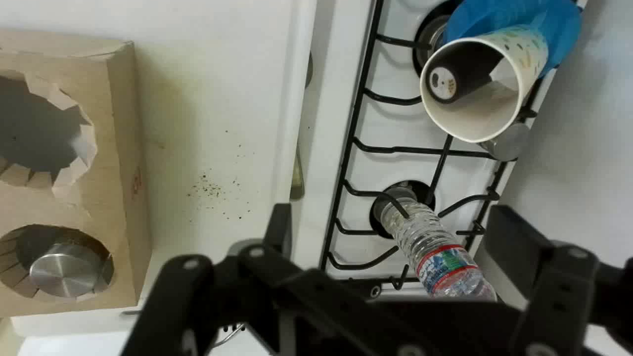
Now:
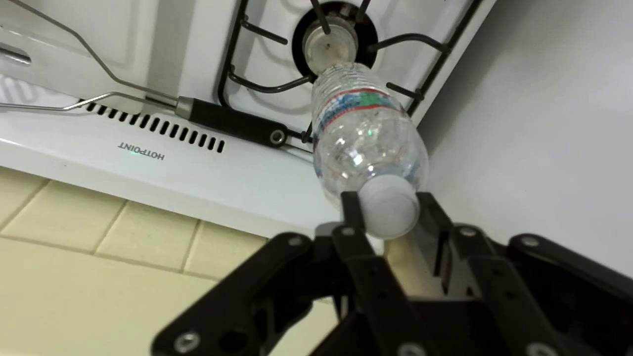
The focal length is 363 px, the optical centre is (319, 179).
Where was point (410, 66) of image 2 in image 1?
[463, 206]
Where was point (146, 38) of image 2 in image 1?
hidden
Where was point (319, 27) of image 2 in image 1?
[392, 207]
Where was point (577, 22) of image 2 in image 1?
[592, 161]
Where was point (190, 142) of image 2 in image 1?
hidden
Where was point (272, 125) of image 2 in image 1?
[370, 284]
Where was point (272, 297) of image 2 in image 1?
on the gripper
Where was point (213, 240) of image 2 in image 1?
out of view
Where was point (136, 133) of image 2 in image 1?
hidden
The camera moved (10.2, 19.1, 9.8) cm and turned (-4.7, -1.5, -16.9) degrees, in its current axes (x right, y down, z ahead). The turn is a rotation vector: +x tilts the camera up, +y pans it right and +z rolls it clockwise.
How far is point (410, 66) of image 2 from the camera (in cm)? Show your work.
In image 1: (463, 206)
Lens distortion: small
Without the rotation = (463, 206) rotated by (4.7, 1.5, 16.9) degrees = (463, 219)
Parallax in y = 219 − 66 = 153 px
Pixels from centre = 219 − 179 = 40 px
Depth = (focal length × move down − pixels from centre × move ahead) / parallax = (363 × 19.1 − 40 × 9.8) / 153 = (6933.3 − 392) / 153 = 6541.3 / 153 = 42.8 cm
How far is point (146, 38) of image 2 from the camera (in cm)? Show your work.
In image 1: hidden, so can't triangulate
Depth ≈ 35.3 cm
